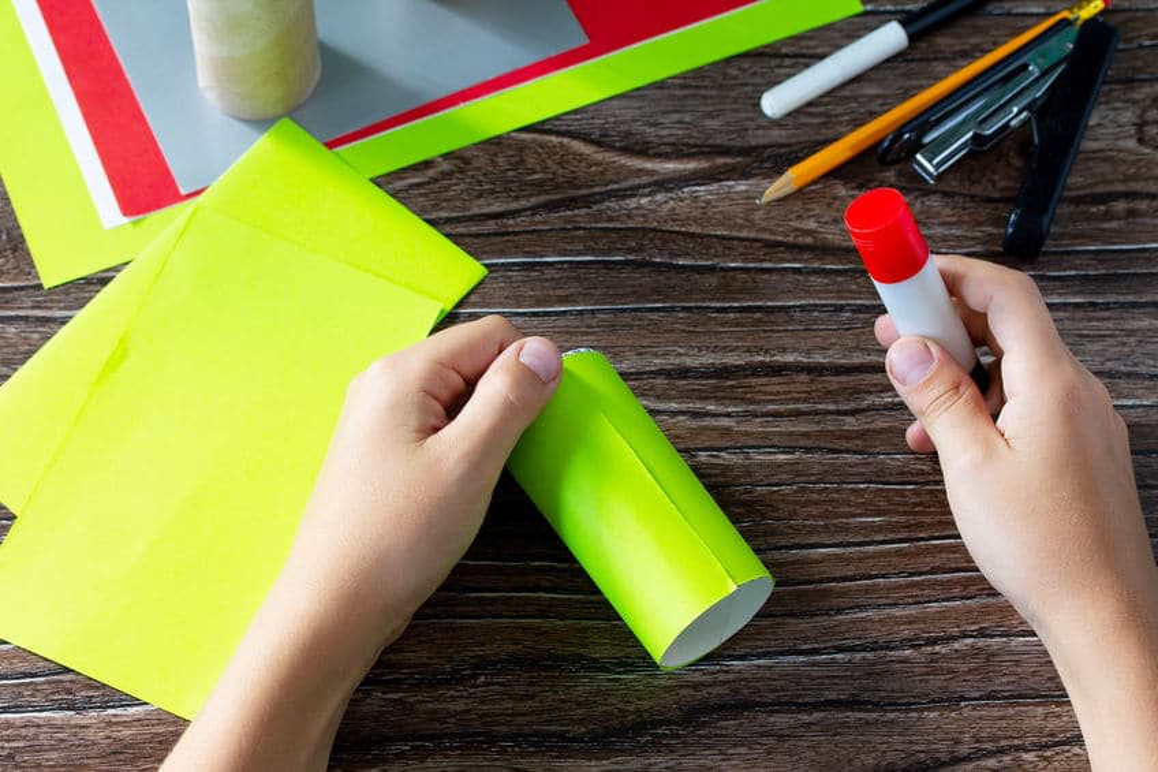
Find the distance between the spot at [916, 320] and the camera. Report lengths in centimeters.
54.9 centimetres.

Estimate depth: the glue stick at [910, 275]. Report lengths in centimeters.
53.0 centimetres.

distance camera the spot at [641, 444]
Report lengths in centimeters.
55.6 centimetres.

